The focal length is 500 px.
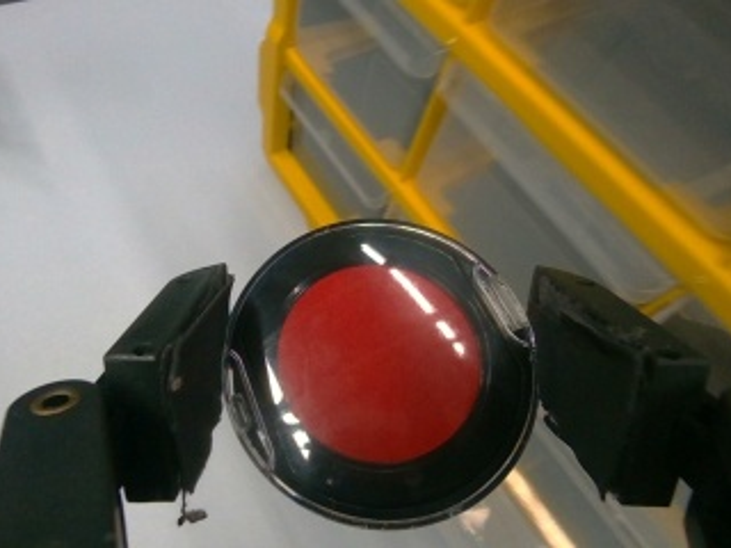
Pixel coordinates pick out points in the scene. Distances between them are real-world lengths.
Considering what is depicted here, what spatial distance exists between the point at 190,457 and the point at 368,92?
233 mm

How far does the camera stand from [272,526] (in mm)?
286

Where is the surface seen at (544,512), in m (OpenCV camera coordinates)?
(0.103, 0.138, 0.293)

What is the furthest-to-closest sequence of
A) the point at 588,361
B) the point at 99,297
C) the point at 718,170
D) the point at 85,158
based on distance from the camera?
the point at 85,158, the point at 99,297, the point at 718,170, the point at 588,361

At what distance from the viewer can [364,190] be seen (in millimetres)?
296

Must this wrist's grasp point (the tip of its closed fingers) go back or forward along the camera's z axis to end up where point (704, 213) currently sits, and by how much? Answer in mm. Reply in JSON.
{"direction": "forward", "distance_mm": 44}

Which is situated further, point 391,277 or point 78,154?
point 78,154

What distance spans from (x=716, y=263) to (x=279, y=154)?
30.5cm

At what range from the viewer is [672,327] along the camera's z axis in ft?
0.584

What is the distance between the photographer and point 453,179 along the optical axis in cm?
24.3

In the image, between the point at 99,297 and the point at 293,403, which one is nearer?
the point at 293,403

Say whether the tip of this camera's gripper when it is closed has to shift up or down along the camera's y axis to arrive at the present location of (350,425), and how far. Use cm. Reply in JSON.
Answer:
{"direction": "down", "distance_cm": 1.9}

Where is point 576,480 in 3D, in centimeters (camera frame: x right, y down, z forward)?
(10.8, 10.6, 26.3)

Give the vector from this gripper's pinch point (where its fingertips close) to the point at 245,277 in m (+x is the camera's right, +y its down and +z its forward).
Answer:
(-0.088, -0.004, 0.246)

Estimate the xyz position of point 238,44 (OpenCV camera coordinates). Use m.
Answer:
(-0.125, -0.226, 0.478)

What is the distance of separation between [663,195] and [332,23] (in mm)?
192

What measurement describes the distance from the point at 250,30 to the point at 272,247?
0.257 m

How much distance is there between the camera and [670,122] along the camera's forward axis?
6.09 inches

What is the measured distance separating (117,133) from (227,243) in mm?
142

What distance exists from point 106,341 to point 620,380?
32.2 cm

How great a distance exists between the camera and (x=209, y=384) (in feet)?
0.259

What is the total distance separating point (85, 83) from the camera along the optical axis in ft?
1.373

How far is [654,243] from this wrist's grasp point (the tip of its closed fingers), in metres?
0.108

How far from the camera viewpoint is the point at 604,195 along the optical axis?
0.568ft

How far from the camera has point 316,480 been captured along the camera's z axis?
8.0 centimetres

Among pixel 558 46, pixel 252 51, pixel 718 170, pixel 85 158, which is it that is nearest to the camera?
pixel 718 170

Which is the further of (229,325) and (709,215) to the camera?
(709,215)
